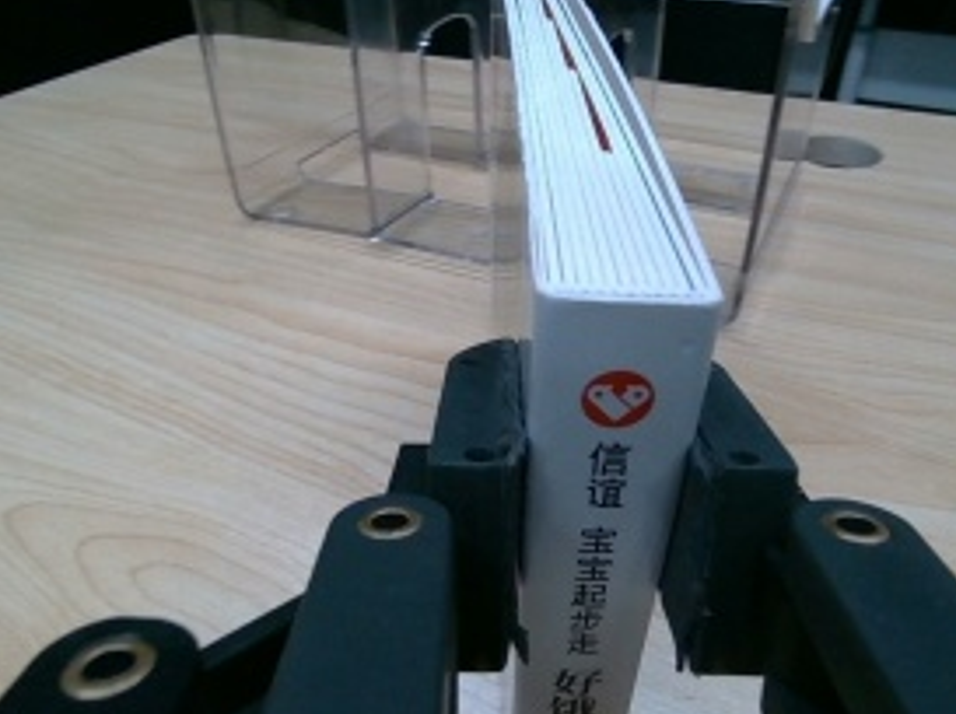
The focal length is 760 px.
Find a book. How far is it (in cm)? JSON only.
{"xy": [625, 288], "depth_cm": 6.9}
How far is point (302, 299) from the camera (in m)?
0.309
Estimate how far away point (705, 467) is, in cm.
7.5
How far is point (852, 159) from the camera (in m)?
0.410
